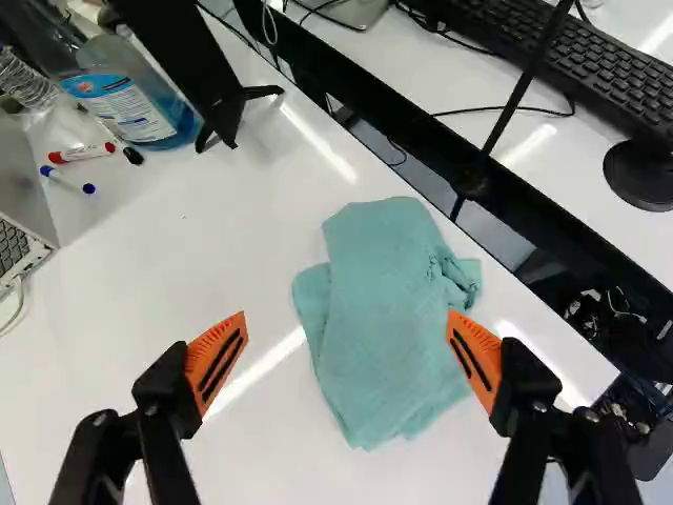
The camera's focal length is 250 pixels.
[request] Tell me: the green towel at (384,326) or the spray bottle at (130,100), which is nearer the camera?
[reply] the green towel
